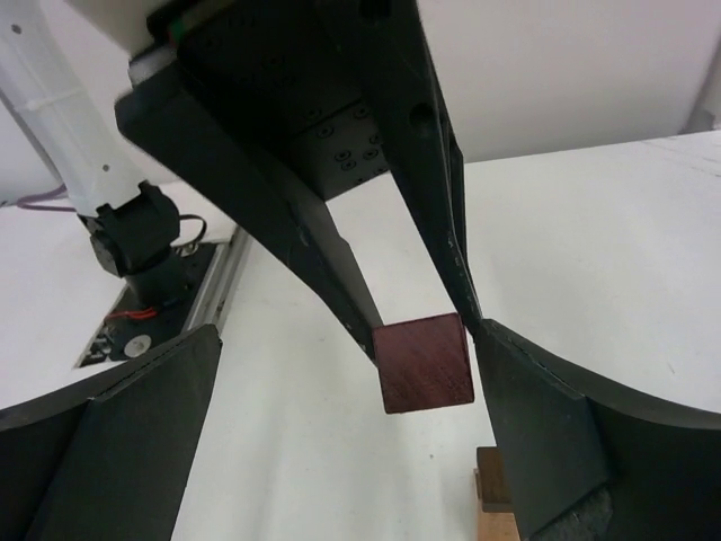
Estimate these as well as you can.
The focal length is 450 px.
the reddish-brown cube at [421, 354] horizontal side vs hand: right
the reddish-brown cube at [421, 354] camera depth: 15 centimeters
